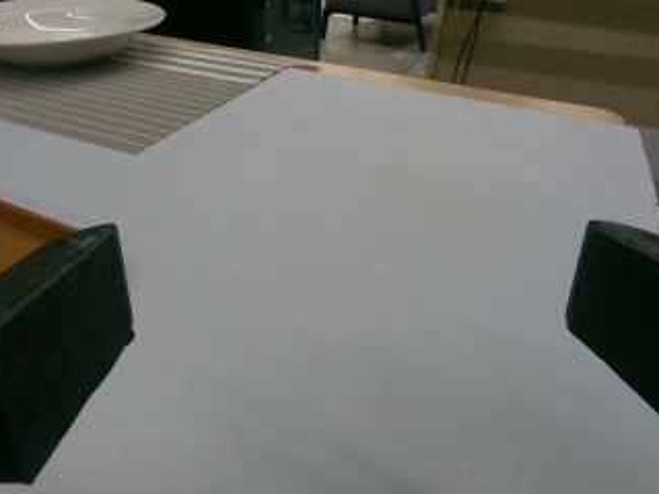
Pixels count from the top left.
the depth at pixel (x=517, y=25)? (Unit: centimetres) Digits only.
118.2
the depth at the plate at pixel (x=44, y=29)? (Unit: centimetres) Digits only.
47.2
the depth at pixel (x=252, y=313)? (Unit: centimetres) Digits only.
18.0
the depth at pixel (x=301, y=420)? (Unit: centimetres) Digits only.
14.4
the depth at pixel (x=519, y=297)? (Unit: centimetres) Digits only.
19.1
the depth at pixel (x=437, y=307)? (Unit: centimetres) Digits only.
18.5
